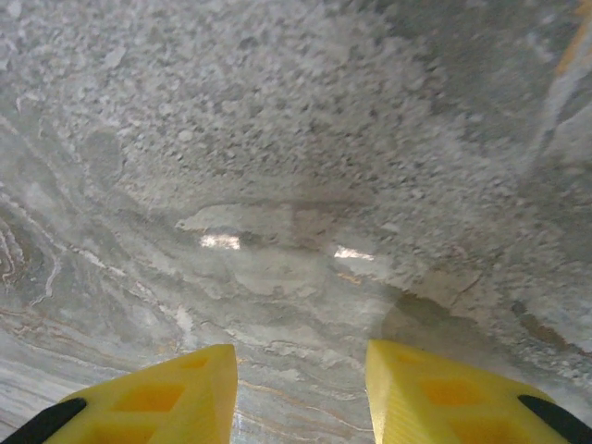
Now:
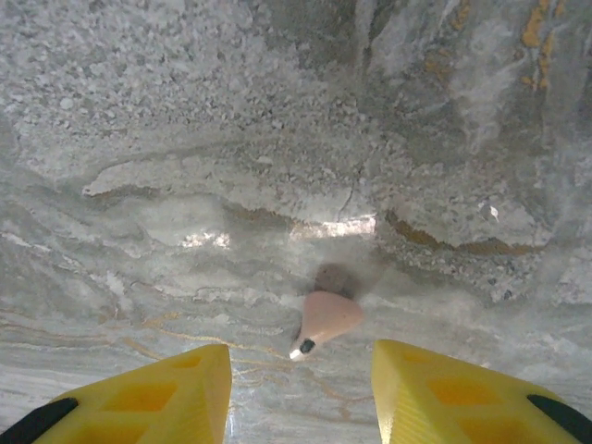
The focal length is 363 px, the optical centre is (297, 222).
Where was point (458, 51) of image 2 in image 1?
out of view
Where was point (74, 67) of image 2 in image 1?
[204, 101]
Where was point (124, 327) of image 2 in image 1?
hidden
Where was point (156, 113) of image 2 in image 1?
[282, 160]
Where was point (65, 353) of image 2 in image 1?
[111, 374]
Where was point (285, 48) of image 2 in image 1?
[452, 117]
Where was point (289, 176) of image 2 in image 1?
[413, 247]
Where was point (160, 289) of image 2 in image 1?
[232, 333]
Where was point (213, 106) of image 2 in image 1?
[348, 164]
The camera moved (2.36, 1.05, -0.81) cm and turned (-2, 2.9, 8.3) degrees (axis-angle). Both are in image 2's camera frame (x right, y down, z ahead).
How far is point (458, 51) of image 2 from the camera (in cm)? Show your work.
Match in image 1: out of view, so can't triangulate
Estimated depth ≈ 6.9 cm
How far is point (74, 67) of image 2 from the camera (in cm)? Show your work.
Match in image 1: (204, 101)
Lens distortion: small
Corrected for the turn = (204, 101) rotated by (2, -2.9, -8.3) degrees = (165, 101)
Disparity in x = 165 − 74 = 91 px
Pixels from centre = 165 − 297 = -132 px
Depth = (focal length × move right − pixels from centre × move ahead) / disparity = (363 × 2.36 − (-132) × (-0.81)) / 91 = (856.68 − 106.92) / 91 = 749.76 / 91 = 8.2 cm
